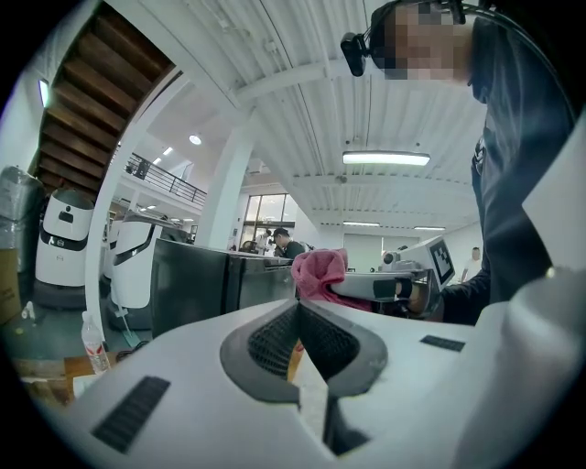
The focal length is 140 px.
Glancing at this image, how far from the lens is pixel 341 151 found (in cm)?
197.5

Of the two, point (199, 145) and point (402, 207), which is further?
point (199, 145)

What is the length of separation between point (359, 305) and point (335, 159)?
2.538 meters

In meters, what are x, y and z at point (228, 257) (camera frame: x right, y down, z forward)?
(-0.131, 0.055, 0.251)

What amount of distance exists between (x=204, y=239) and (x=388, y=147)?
2634 mm

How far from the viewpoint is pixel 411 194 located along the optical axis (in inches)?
105.68

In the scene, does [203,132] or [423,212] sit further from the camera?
[203,132]

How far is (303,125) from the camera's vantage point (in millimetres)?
1623

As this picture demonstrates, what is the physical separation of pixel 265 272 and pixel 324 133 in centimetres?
208.2

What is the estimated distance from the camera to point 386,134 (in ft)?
4.763

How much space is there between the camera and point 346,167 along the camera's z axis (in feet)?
7.695

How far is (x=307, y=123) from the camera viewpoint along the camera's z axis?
1.585 metres

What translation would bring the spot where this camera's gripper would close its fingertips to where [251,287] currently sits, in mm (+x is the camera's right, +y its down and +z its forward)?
(-100, 67, 160)

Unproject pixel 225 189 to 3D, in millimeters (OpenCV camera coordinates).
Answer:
(-671, -392, 1219)

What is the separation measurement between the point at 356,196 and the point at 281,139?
234.0 cm

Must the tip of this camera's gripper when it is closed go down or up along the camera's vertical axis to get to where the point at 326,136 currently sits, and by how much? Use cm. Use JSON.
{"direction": "up", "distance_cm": 140.9}

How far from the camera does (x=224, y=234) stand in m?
1.253

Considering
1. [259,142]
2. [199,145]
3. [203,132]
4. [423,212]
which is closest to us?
[259,142]

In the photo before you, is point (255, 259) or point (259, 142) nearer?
point (255, 259)

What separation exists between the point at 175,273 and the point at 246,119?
1.855 metres

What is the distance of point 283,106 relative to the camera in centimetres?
137.0

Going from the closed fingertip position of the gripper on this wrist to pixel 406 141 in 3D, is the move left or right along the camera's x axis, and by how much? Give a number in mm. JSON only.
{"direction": "right", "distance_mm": 1558}

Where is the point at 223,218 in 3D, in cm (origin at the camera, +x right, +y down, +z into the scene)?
(-68.4, -10.9, 123.1)

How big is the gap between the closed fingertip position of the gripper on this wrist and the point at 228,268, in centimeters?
19.7

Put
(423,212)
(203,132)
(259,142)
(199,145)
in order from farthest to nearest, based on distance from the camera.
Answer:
(199,145), (203,132), (423,212), (259,142)

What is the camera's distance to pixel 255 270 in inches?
11.12

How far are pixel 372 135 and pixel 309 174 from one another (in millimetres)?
1468
